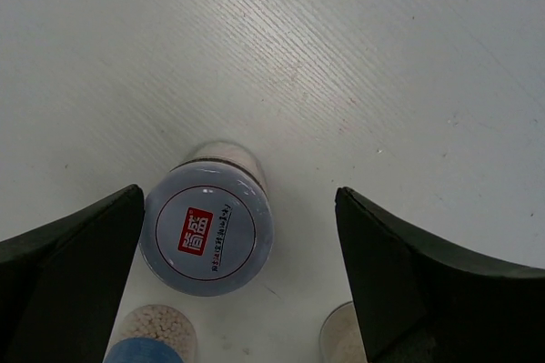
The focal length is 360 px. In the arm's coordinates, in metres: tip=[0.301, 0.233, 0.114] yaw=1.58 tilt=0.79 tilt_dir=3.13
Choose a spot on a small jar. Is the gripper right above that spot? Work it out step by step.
Small jar: pixel (156, 337)
Spot straight below the gripper: (239, 190)
Error right in the image ≈ -0.055 m
Error up in the image ≈ -0.109 m
Image right, in the arm's axes = (cos(yaw), sin(yaw)) = (cos(1.58), sin(1.58)) = (-0.009, 1.000)
Image up, in the arm's axes = (-sin(yaw), cos(yaw)) = (-1.000, -0.009)
Move = error right × image right + error up × image up = -0.055 × (-0.009, 1.000) + (-0.109) × (-1.000, -0.009) = (0.109, -0.054) m
Target = tip + move = (0.301, 0.233) + (0.109, -0.054) = (0.410, 0.179) m
Length of the move = √(0.109² + (-0.054)²) = 0.122 m
Lined up (within 0.02 m)? 0.122 ≥ 0.02, so no
